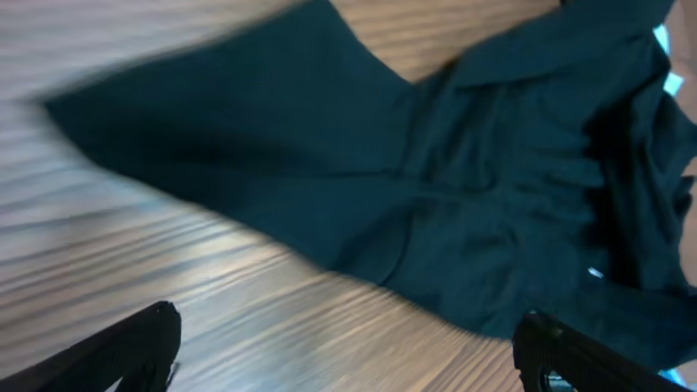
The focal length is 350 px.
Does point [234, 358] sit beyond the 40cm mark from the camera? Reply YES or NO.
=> NO
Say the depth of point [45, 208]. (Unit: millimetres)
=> 133mm
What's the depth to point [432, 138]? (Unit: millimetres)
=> 242mm
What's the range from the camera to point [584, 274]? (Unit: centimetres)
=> 31.1cm
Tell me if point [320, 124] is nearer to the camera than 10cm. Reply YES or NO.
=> NO
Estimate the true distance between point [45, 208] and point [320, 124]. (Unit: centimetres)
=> 12.7cm
